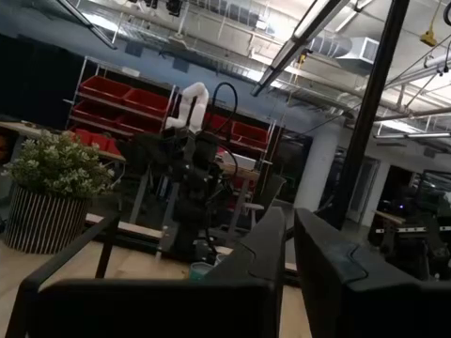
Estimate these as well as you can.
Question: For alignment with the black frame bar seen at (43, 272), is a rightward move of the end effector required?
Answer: no

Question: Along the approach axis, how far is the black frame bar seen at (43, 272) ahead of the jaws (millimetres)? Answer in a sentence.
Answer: Along the tool axis, the black frame bar seen at (43, 272) sits beyond the tool tip by 74 mm.

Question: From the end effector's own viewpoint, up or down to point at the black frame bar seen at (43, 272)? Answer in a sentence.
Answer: As shown by the wrist cam, the gripper reaches the black frame bar seen at (43, 272) in aim by moving down.

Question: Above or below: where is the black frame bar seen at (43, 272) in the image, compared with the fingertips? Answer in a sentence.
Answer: The black frame bar seen at (43, 272) appears below the fingertips in the image.

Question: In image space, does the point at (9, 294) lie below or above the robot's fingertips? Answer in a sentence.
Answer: In the image, the point at (9, 294) is below the robot's fingertips.

